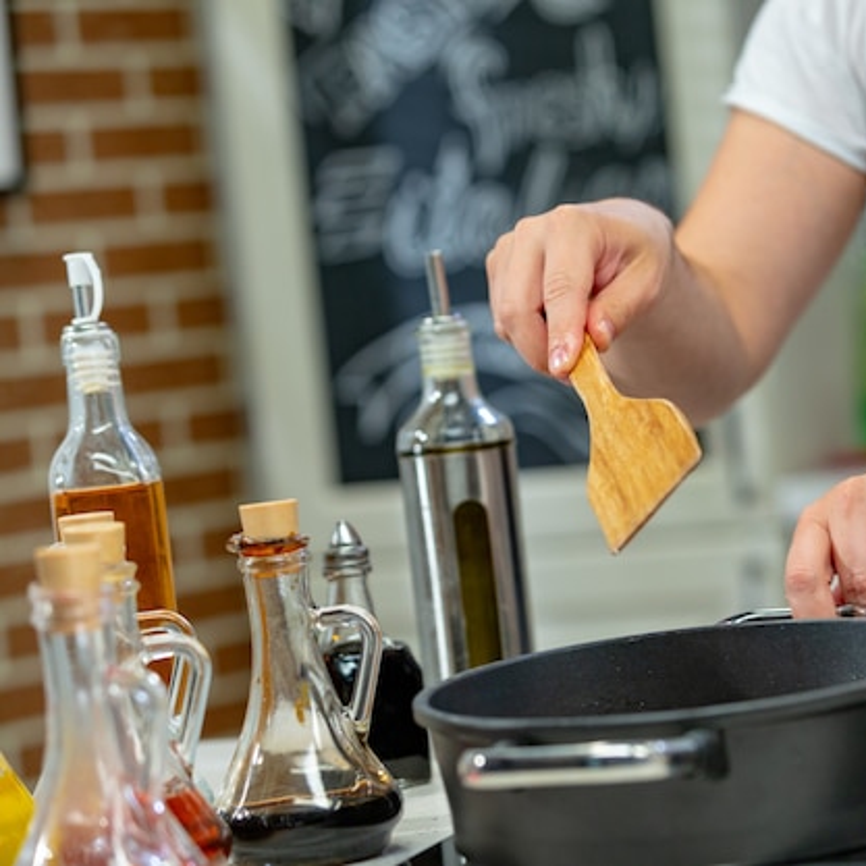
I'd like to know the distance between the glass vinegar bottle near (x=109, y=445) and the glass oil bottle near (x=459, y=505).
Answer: approx. 0.28 m
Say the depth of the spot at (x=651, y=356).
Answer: approx. 2.39 m
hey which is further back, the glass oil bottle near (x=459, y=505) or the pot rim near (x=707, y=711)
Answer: the glass oil bottle
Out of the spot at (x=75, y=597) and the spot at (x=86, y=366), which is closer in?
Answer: the spot at (x=75, y=597)
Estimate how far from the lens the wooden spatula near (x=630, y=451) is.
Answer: approx. 1.84 m
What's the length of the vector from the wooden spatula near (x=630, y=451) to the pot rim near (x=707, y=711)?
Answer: approx. 0.28 m
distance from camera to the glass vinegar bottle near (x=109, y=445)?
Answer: approx. 1.96 m
